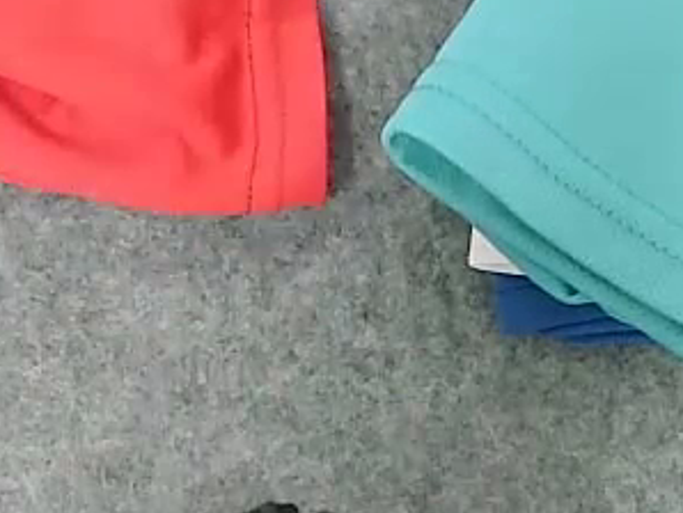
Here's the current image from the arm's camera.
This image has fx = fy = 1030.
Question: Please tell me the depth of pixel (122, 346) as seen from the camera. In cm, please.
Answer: 24.4 cm

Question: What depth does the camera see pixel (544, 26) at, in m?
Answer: 0.202 m

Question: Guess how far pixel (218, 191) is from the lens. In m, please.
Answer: 0.241 m

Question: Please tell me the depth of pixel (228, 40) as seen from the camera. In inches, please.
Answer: 9.6 in

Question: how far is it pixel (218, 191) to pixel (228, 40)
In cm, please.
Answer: 3.4 cm

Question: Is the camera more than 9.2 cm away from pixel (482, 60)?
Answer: yes

